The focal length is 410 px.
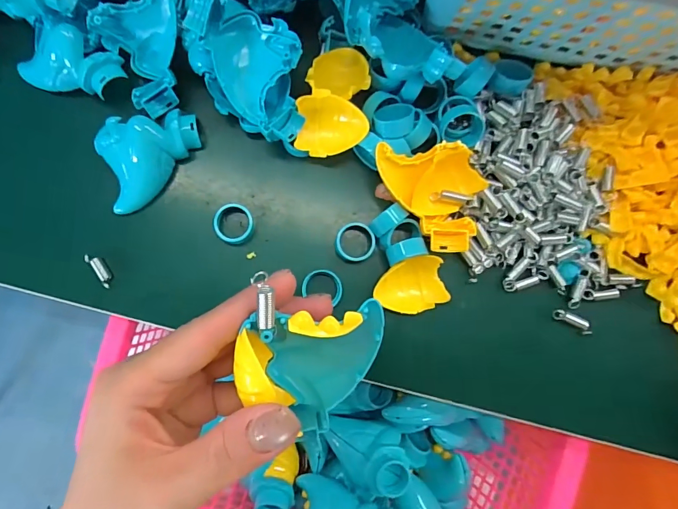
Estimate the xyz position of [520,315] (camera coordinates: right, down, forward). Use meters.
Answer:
(0.119, 0.040, 0.284)

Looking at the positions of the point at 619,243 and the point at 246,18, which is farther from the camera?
the point at 619,243

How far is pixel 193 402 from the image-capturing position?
18.6cm

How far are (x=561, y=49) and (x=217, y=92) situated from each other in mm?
220

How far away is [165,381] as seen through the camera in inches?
5.93

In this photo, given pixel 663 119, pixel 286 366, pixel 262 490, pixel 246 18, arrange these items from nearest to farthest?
pixel 286 366
pixel 246 18
pixel 663 119
pixel 262 490

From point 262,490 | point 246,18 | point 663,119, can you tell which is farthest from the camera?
point 262,490

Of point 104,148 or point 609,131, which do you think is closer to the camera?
point 104,148

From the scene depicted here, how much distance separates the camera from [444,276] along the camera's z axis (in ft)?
0.92

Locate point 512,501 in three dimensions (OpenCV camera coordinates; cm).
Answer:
(13.4, 19.3, 33.3)

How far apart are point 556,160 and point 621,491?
1.344ft

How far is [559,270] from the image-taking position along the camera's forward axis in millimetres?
279

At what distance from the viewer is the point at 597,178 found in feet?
0.92

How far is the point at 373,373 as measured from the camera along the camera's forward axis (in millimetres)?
275

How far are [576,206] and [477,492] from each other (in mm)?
257

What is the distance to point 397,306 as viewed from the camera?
0.867ft

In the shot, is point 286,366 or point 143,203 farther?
point 143,203

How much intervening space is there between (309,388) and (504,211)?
16.9 cm

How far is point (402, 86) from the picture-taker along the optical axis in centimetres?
26.5

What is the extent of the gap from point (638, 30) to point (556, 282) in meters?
0.15

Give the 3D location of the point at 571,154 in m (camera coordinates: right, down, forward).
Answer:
(0.146, -0.063, 0.273)

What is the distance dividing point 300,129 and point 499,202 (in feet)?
0.44

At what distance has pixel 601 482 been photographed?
48.6 centimetres
